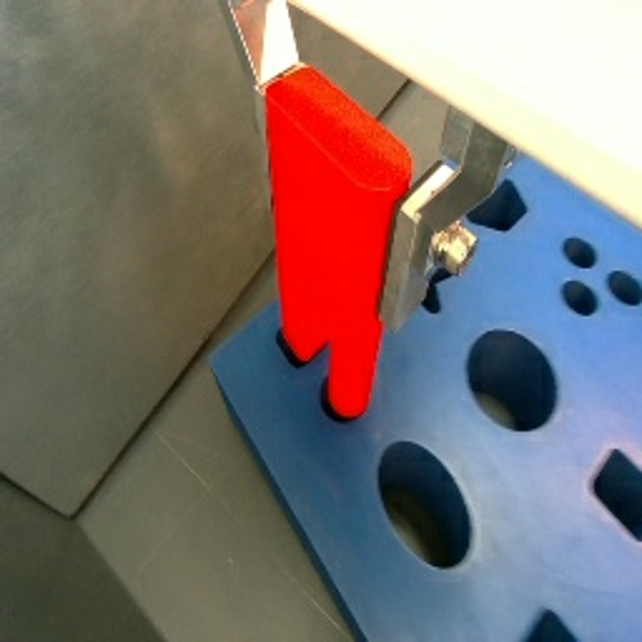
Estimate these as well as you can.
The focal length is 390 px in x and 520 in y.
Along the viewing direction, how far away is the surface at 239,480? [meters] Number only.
0.23

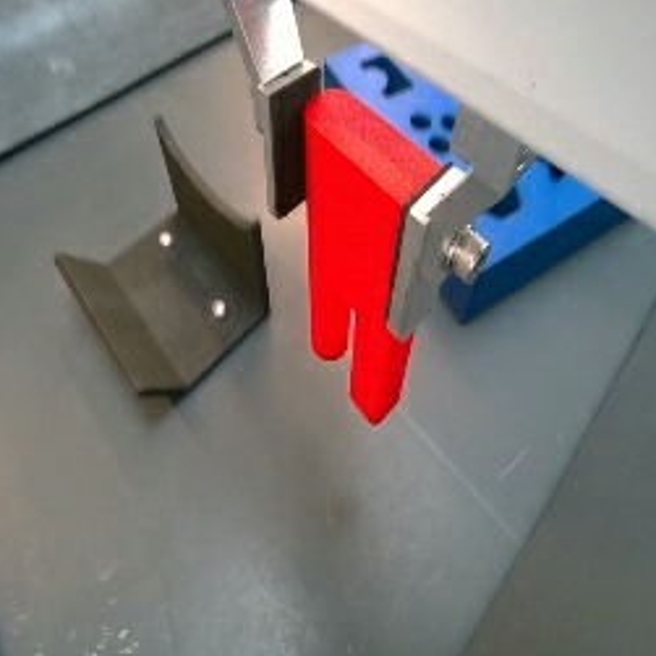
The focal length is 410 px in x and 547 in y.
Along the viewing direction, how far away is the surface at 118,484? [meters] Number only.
0.26

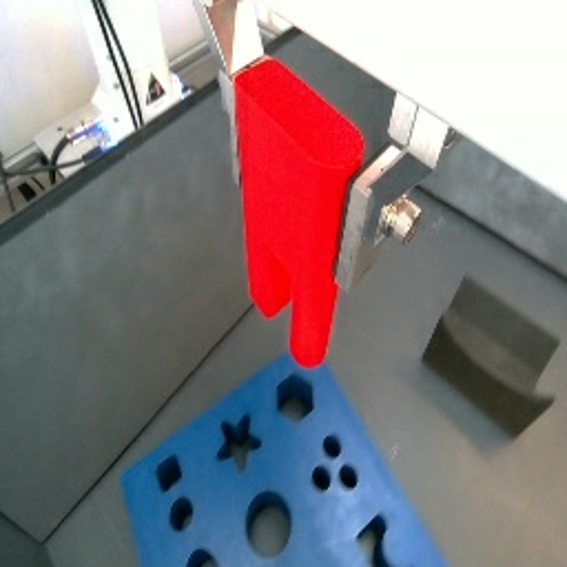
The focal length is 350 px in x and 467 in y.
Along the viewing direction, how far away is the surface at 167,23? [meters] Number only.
0.88

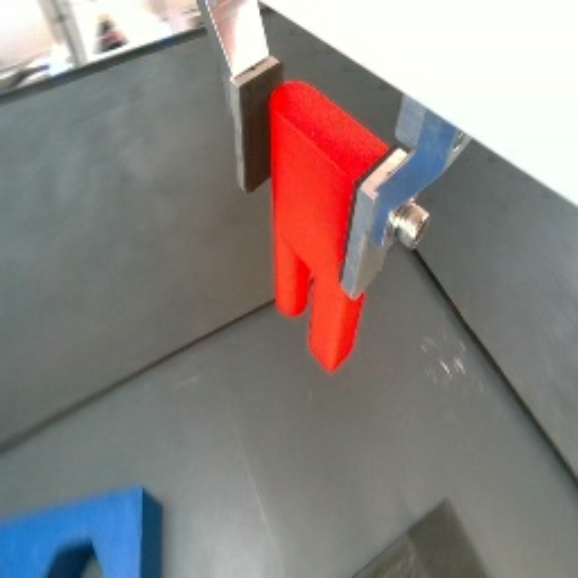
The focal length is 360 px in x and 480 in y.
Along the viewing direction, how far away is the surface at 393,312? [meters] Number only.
0.39

